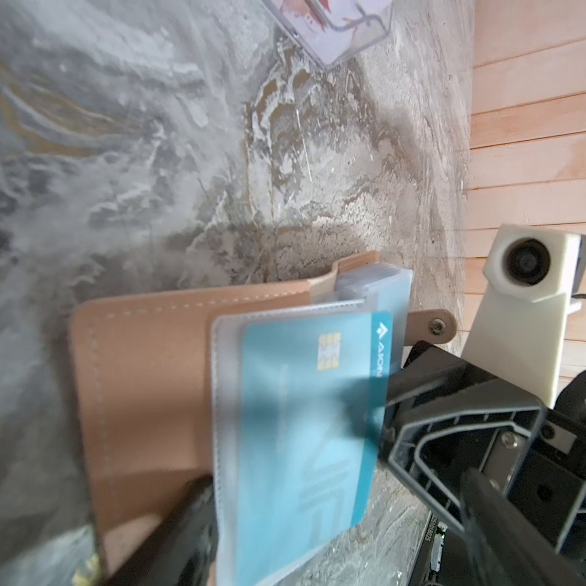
Question: How far the fingers are from the tan-pink leather-like booklet card holder located at [135, 386]?
Answer: 0.060 meters

Question: Estimate the sideways and vertical offset of the teal credit card located at [306, 436] from the gripper's line of sight.
Answer: 0.010 meters to the left, 0.003 meters up

Question: Let me know the depth of the teal credit card located at [306, 436].
Answer: 0.107 meters

